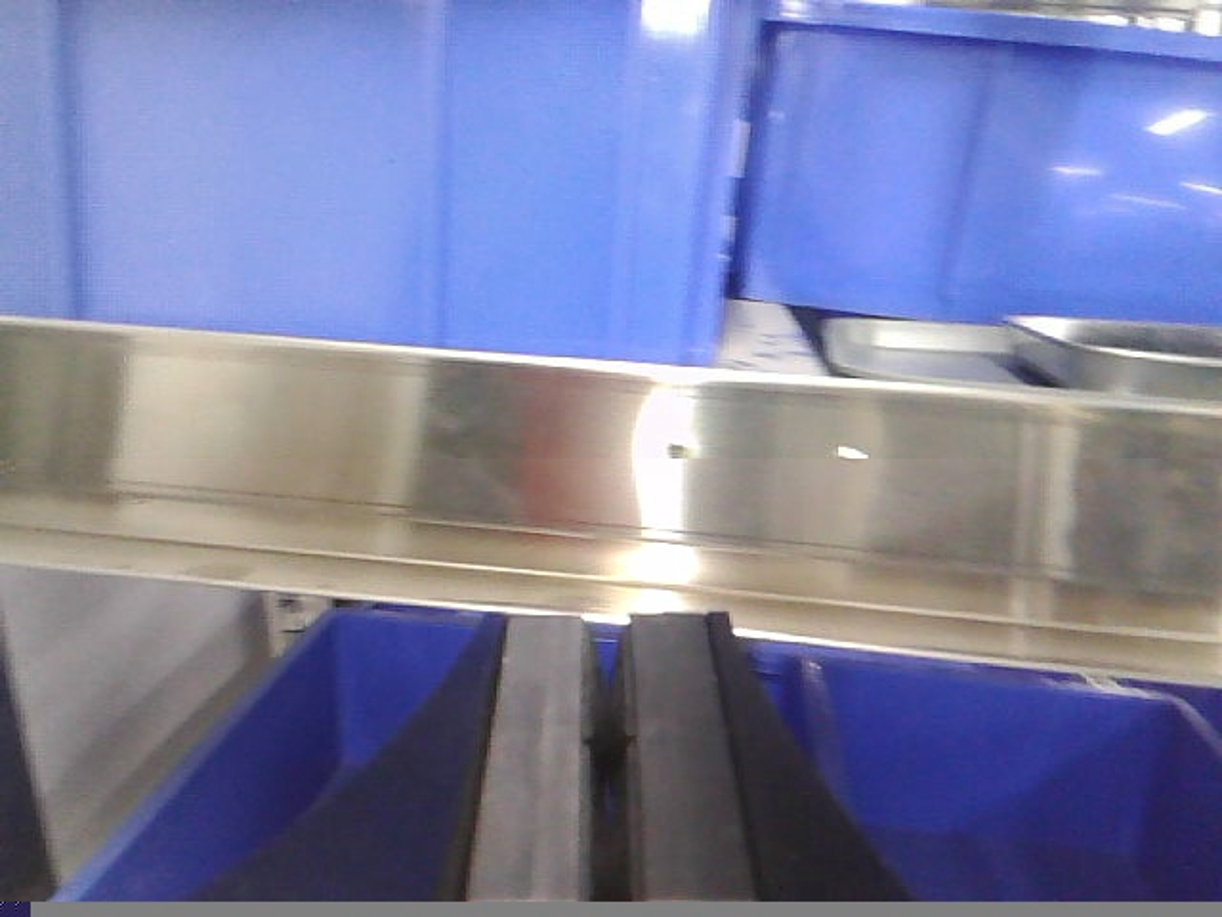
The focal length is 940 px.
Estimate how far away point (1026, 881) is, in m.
0.862
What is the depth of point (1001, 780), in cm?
88.7
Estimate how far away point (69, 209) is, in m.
0.360
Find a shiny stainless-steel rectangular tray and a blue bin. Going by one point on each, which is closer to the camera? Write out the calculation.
Shiny stainless-steel rectangular tray: at (867, 348), depth ≈ 48.6 cm
Blue bin: at (999, 782), depth ≈ 88.7 cm
Comparison: 48.6 < 88.7
Answer: shiny stainless-steel rectangular tray
